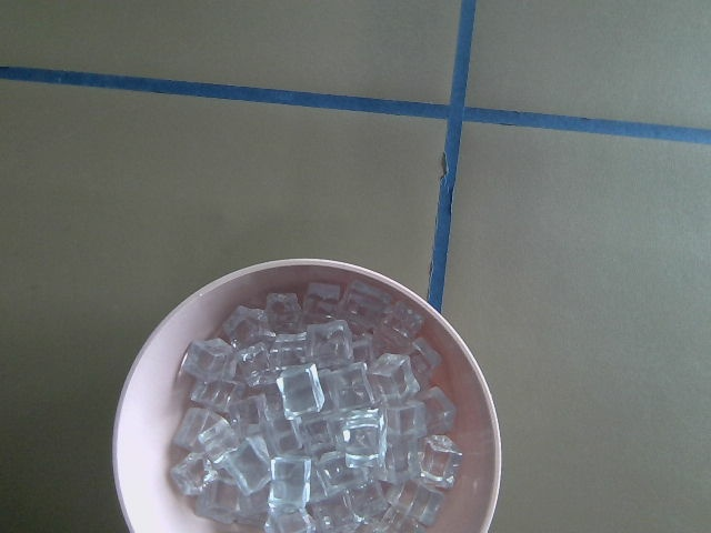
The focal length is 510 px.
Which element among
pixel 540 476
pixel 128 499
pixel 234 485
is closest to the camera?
pixel 128 499

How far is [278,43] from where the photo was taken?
1.213 feet

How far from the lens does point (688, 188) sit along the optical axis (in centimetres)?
35.4

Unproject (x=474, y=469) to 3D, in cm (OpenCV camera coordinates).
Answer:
(6.6, 11.4, 28.5)

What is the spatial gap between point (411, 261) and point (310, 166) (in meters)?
0.099

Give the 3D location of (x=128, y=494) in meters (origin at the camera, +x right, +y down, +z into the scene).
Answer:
(-0.122, 0.123, 0.273)

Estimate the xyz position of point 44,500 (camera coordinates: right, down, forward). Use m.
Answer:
(-0.227, 0.172, 0.372)

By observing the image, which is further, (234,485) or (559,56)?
(559,56)

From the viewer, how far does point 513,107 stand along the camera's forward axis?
0.361 m

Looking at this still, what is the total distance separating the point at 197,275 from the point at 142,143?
0.343 feet

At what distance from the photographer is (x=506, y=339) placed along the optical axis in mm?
358

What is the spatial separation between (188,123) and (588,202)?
0.289 m

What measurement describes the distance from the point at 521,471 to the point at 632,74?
0.286 m

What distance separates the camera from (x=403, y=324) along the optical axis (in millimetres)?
294

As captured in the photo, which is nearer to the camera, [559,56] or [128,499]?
[128,499]

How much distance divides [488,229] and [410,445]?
156 millimetres

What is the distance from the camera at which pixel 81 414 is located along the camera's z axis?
1.222ft

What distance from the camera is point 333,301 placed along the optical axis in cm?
31.4

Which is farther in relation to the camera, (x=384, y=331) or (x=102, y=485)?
(x=102, y=485)

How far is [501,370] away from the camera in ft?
1.173

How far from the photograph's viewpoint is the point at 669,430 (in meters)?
0.352

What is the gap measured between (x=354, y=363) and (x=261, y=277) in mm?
77

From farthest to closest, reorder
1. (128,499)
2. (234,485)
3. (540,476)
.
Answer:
(540,476), (234,485), (128,499)
